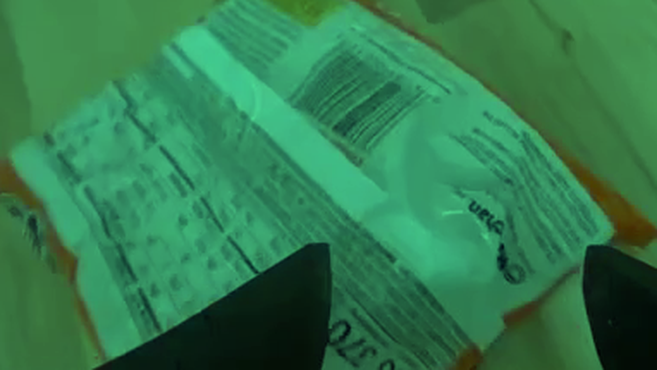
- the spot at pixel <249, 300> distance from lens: 8.1 centimeters.
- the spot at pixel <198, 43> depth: 16.7 centimeters.
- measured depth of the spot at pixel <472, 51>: 16.9 centimeters.
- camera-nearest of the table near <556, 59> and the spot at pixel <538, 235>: The spot at pixel <538, 235>.
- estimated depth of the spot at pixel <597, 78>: 15.5 centimeters.
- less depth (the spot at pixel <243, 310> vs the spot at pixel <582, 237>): The spot at pixel <243, 310>.
